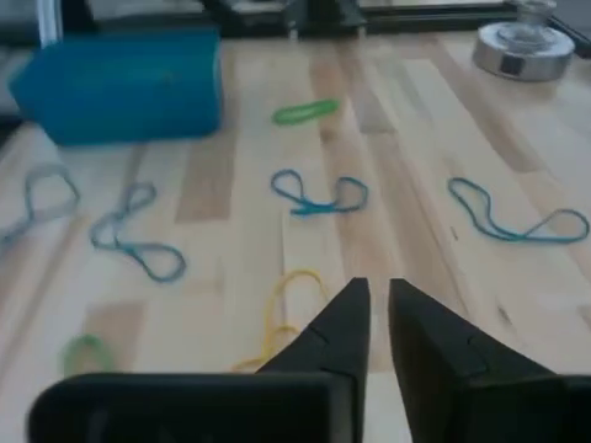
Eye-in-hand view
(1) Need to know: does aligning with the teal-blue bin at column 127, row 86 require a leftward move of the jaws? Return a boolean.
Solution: True
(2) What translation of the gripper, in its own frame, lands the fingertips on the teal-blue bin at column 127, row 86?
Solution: Left 211 mm, up 45 mm and forward 294 mm
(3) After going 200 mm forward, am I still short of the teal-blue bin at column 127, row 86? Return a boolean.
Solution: True
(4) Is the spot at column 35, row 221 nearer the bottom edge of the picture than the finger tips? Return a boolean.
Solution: False
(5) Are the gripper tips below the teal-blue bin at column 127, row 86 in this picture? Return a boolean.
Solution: True
